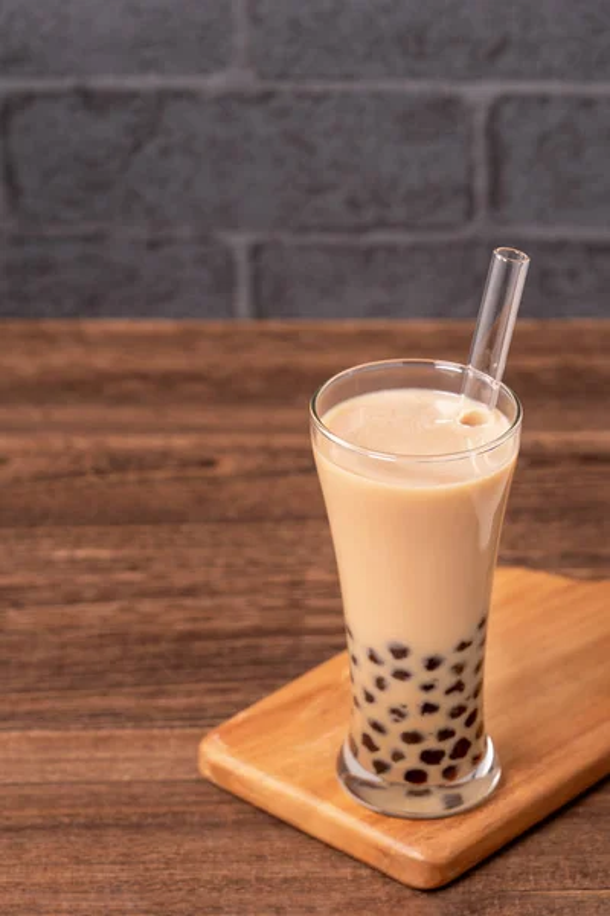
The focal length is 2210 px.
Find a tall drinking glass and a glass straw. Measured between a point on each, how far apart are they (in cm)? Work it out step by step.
Tall drinking glass: pixel (417, 590), depth: about 80.9 cm
Glass straw: pixel (496, 324), depth: about 81.0 cm
Difference in the image plane: about 10.2 cm
Depth difference = 81.0 - 80.9 = 0.1 cm
Distance = sqrt(difference in the image plane^2 + depth difference^2) = sqrt(10.2^2 + 0.1^2) = 10.2 cm
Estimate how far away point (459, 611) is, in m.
0.819
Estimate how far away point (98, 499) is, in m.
1.078
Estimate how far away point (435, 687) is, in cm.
83.1
